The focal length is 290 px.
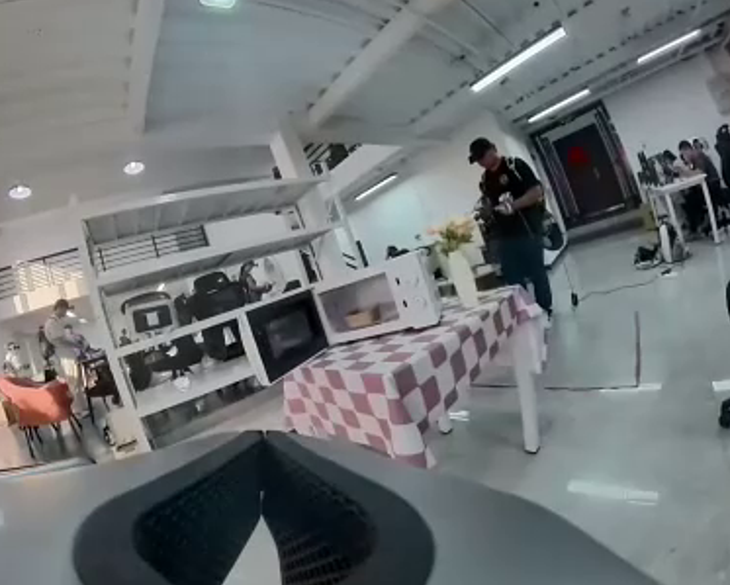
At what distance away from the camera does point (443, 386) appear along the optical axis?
82.9 centimetres

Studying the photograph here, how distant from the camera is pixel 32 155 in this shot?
47.05 inches

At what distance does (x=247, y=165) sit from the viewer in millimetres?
4703

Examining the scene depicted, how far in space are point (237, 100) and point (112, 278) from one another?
2.105m

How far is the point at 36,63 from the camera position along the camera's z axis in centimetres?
76.9

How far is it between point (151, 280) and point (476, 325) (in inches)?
76.17

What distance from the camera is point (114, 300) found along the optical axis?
5.339ft

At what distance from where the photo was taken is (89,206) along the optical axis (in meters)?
3.669

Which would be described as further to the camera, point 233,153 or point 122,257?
point 122,257

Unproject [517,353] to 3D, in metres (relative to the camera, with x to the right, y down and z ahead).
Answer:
(0.623, 0.236, 1.203)

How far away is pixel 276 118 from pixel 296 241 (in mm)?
1497

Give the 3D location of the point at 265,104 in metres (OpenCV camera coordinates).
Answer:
(-0.901, -1.936, 2.601)

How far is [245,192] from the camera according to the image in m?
1.999

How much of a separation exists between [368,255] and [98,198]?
527.7cm

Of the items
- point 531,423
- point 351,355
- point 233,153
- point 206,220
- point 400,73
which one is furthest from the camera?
point 233,153

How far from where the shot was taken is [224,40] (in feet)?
5.198

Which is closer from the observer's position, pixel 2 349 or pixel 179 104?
pixel 179 104

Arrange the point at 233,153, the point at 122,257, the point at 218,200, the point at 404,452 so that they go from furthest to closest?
the point at 122,257
the point at 233,153
the point at 218,200
the point at 404,452

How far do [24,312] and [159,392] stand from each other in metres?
5.893

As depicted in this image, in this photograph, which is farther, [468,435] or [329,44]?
[329,44]

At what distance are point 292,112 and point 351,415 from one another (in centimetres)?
325.0

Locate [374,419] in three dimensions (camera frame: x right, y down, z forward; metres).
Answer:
(0.038, 0.341, 0.784)

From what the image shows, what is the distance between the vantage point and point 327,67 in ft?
8.040
